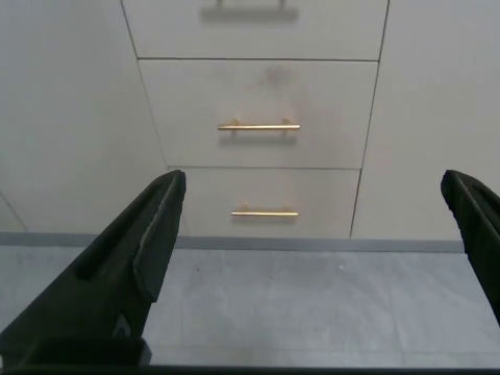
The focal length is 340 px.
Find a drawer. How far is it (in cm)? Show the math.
Pixel: (199, 29)
Opposite edges: (130, 30), (382, 30)
Size in the image = 382 - 130 = 252 px
True size ≈ 39.8 cm
Depth = focal length × true size / size in the image = 340 × 39.8 / 252 = 53.7 cm
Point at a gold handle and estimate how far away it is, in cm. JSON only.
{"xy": [233, 126], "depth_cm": 63.7}
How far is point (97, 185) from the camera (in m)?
0.79
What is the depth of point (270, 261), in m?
0.93
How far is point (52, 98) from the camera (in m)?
0.64
